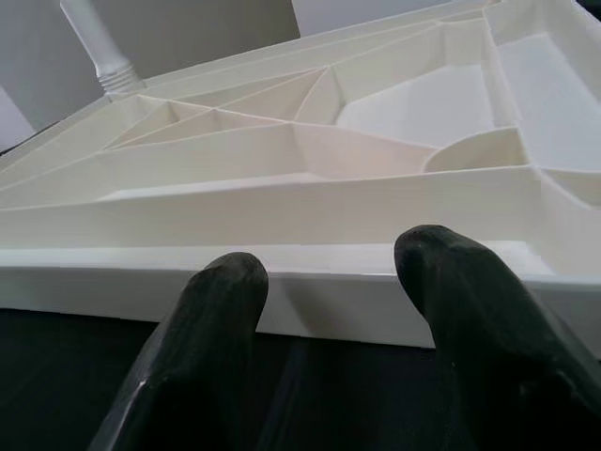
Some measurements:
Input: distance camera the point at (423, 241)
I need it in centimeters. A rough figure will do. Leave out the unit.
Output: 9
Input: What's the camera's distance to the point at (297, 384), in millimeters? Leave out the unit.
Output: 118
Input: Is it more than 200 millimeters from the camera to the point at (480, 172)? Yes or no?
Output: No
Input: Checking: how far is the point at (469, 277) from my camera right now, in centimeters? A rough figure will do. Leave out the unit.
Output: 7
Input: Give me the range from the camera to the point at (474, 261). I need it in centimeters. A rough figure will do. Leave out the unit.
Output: 7
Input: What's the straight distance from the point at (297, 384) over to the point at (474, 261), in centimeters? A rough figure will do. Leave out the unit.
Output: 7
